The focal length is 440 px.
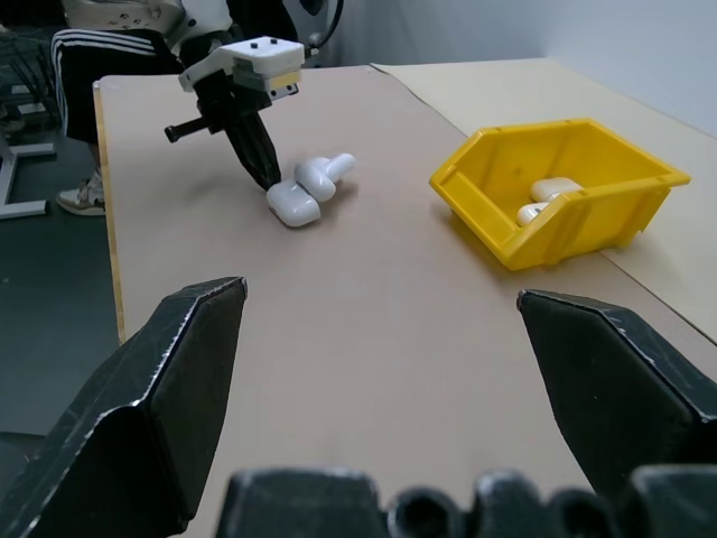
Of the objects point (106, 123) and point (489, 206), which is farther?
point (106, 123)

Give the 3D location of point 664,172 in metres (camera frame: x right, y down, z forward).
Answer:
(0.254, -0.080, 0.359)

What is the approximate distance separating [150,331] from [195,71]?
338 mm

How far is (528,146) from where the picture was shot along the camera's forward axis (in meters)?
0.398

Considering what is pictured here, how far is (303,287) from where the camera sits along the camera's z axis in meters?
0.315

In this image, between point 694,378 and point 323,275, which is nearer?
point 694,378

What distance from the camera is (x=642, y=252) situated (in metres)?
0.382

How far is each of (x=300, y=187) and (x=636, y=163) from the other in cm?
28.8

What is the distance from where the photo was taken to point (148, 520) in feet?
0.204

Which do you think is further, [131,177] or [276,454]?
[131,177]

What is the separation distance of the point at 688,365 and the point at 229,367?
0.253 feet

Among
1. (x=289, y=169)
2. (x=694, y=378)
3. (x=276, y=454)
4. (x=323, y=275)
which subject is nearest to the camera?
(x=694, y=378)

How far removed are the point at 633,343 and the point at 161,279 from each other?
296 millimetres

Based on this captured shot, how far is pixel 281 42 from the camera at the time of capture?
1.085ft

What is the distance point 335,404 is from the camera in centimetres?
24.8

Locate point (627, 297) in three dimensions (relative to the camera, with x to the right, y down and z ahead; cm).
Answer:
(21.0, 2.1, 33.8)

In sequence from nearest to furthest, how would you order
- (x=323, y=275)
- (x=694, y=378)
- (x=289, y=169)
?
(x=694, y=378) → (x=323, y=275) → (x=289, y=169)

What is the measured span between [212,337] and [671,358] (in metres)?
0.072

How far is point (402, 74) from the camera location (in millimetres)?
675

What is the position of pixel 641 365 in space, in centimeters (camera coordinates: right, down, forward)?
(4.2, 1.4, 6.4)

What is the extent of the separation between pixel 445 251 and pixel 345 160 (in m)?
0.119

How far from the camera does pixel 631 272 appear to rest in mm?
360

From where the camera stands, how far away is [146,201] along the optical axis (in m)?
0.370
